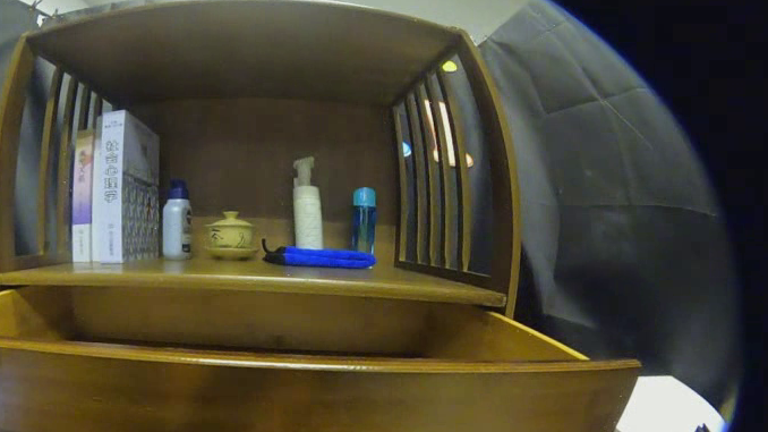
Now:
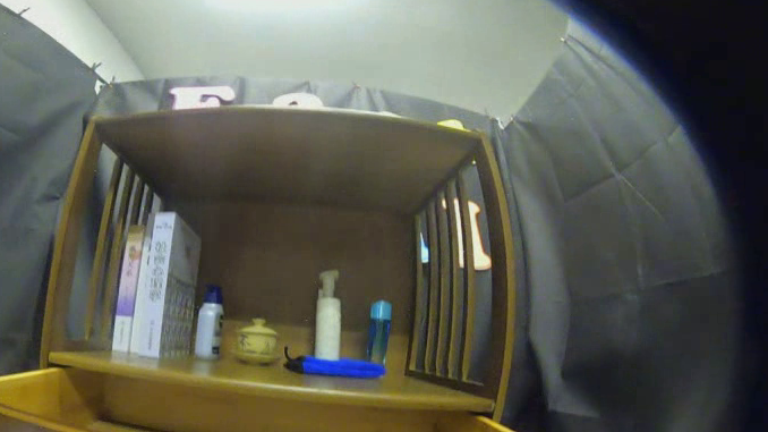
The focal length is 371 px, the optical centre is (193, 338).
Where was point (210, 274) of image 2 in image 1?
[172, 172]
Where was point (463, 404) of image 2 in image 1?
[466, 296]
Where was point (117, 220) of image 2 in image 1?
[61, 129]
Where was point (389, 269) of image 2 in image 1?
[369, 159]
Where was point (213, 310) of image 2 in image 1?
[179, 205]
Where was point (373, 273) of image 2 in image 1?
[352, 163]
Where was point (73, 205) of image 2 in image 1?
[6, 118]
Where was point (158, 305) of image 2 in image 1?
[115, 206]
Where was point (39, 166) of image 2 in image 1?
out of view
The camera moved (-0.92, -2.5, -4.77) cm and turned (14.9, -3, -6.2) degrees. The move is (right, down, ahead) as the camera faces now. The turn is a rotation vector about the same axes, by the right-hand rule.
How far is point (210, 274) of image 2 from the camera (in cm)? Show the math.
Same point in image 1: (172, 172)
Lens distortion: too large to triangulate
Depth by eye: about 74.6 cm
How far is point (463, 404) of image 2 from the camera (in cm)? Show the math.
Same point in image 1: (466, 296)
Lens distortion: too large to triangulate
Depth by eye: about 30.9 cm
